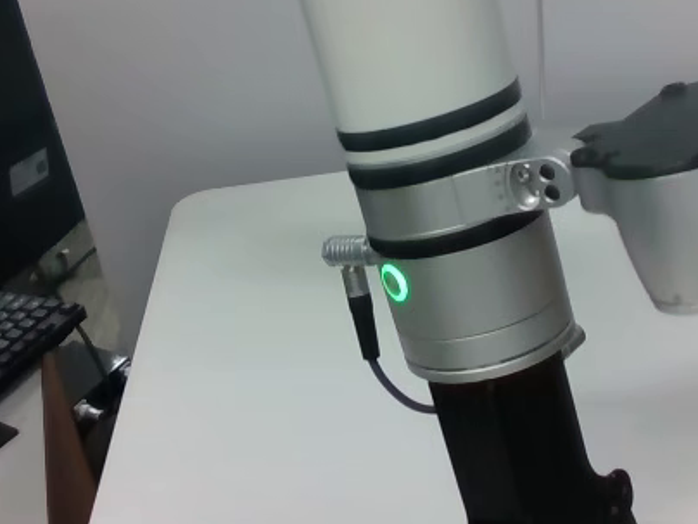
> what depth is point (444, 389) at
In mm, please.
337 mm
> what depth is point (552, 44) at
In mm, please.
852 mm
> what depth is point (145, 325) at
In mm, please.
687 mm
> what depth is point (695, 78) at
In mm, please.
856 mm
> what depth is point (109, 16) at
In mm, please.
846 mm
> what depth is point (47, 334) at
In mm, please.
1048 mm
